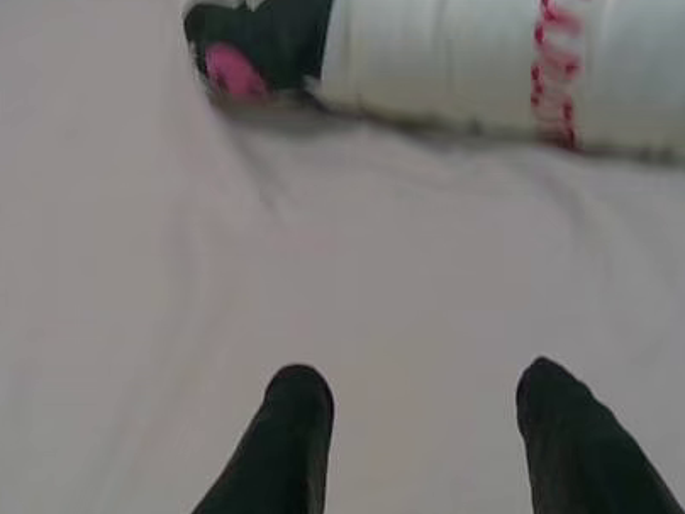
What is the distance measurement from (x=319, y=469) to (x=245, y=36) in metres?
0.325

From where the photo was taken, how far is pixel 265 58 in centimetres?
37.4

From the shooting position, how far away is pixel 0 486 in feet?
0.923

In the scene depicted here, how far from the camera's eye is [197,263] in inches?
13.80

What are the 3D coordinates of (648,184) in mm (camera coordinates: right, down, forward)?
(138, -33, 308)

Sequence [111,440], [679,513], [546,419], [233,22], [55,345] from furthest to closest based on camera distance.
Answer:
[233,22] → [55,345] → [111,440] → [546,419] → [679,513]

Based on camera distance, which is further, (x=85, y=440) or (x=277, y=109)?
(x=277, y=109)

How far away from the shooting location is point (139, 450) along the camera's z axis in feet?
0.908

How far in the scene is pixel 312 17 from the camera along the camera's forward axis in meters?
0.353

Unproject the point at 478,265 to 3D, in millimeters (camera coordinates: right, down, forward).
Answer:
(60, 4, 302)

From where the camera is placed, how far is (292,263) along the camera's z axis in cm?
33.3

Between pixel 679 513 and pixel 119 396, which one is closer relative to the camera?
pixel 679 513

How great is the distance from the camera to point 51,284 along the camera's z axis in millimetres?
369

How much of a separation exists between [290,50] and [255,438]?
0.306 m

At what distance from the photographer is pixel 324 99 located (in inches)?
15.48

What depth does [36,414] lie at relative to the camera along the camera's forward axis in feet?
0.998

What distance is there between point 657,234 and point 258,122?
24.3cm

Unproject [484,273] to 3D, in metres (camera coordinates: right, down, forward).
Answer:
(0.061, 0.007, 0.298)

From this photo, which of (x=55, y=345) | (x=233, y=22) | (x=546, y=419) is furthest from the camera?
(x=233, y=22)

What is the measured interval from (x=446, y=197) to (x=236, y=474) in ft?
0.899

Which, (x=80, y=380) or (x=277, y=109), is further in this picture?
(x=277, y=109)

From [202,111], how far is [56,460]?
0.252 metres

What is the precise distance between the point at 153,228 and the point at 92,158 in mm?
104
